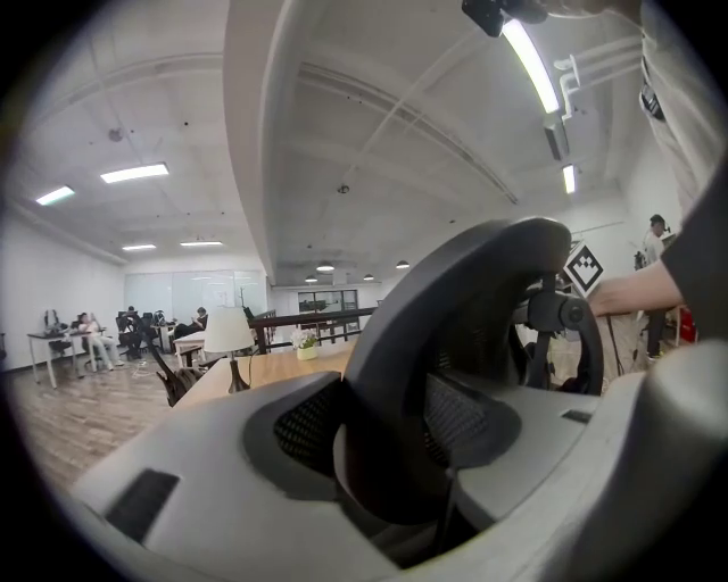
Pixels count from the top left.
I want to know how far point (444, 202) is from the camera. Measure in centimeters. 401.6 centimeters, roughly.
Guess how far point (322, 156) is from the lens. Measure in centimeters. 234.1 centimeters or so.
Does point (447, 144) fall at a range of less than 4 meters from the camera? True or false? true
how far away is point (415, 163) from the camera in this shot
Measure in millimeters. Depth: 2688 millimeters.
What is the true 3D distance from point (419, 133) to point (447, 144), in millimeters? Looks like 463 millimeters.
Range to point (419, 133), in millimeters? It's roughly 2021 millimeters from the lens.
